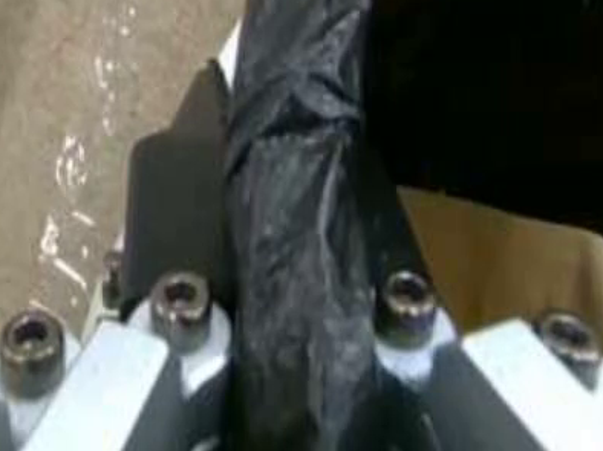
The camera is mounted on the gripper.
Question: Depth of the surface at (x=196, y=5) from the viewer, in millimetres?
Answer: 628mm

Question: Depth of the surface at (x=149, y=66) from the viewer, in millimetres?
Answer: 596mm

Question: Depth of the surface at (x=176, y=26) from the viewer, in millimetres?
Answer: 616mm

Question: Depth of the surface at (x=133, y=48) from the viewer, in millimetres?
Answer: 601mm

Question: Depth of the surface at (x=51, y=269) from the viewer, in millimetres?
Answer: 521mm

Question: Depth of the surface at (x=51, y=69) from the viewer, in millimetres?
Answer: 580mm

